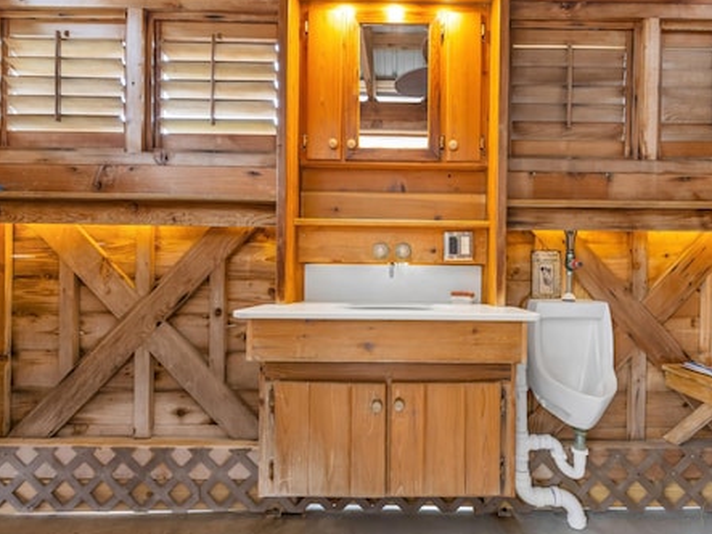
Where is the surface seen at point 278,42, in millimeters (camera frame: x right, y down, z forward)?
(-353, -1077, 2236)

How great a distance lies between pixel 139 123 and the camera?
2.56 metres

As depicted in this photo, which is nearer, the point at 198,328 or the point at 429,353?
the point at 429,353

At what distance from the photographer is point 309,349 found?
1.81 meters

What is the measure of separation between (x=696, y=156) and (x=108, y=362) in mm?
3360

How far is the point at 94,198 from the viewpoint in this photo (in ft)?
7.91

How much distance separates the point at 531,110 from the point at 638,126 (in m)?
0.59

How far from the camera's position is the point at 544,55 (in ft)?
7.75

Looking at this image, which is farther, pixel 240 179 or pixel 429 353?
pixel 240 179

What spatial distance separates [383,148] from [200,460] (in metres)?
1.85

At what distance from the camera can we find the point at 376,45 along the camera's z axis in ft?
7.57

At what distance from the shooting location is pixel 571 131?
235 centimetres

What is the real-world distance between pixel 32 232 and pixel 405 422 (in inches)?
89.0

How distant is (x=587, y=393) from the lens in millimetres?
2093

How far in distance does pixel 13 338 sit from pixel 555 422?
9.71 feet

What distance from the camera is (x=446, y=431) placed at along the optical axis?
1757 mm

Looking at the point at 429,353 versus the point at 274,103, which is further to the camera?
the point at 274,103

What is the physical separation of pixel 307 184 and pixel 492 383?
4.67 feet

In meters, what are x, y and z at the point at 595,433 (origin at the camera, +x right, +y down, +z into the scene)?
(1.31, 0.91, 2.30)

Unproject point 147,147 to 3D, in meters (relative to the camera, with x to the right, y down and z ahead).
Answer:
(-1.10, -0.64, 2.58)

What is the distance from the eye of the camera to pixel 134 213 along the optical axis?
2.44 m
